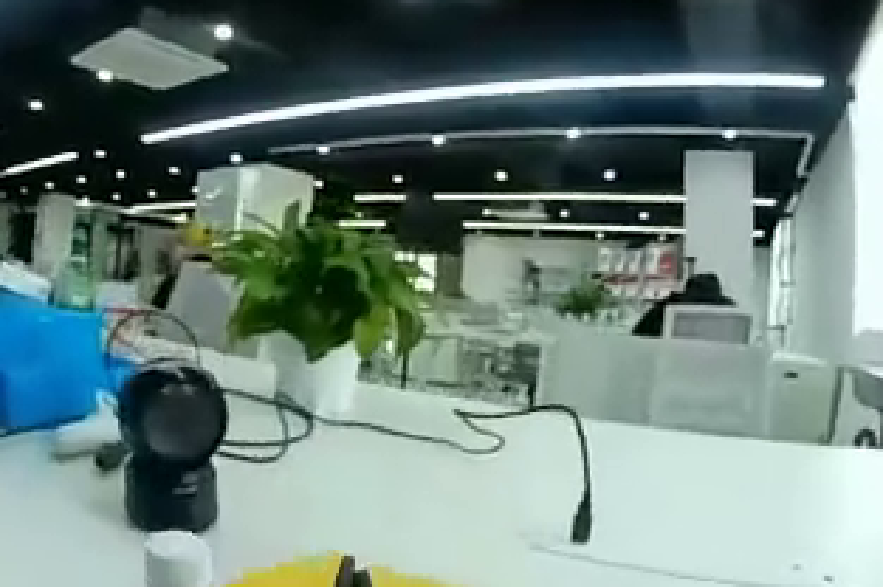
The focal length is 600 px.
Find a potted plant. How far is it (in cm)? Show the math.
Pixel: (328, 292)
Endpoints: (249, 228), (370, 355)
Size in the image = √((370 - 249)² + (355 - 228)²) = 175 px
Physical size ≈ 27.1 cm
Depth = focal length · physical size / size in the image = 600 · 27.1 / 175 = 92.9 cm
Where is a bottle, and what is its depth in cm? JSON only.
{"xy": [176, 560], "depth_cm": 20.7}
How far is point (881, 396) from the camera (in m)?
1.470
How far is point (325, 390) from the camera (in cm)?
93.7
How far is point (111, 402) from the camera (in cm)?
65.6
